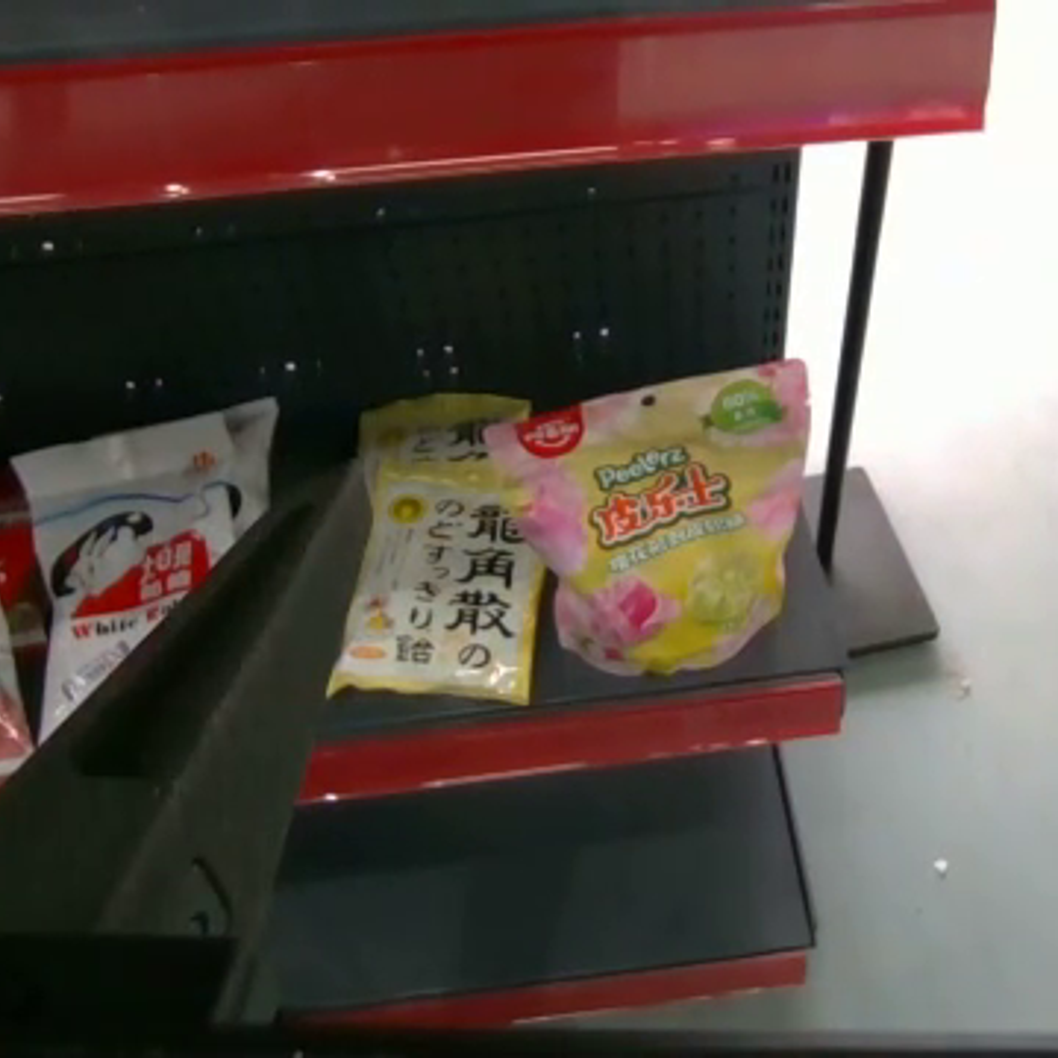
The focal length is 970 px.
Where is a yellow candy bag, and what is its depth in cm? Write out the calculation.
Location: (653, 474)
Endpoints: (543, 558), (801, 498)
Apparent span = sqrt((801 - 543)^2 + (558 - 498)^2) = 265 px
Physical span ≈ 15.3 cm
Distance from the camera = focal length * physical span / apparent span = 970 * 15.3 / 265 = 56.0 cm
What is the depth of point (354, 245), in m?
0.681
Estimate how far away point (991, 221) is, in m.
1.697
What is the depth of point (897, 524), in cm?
136.2
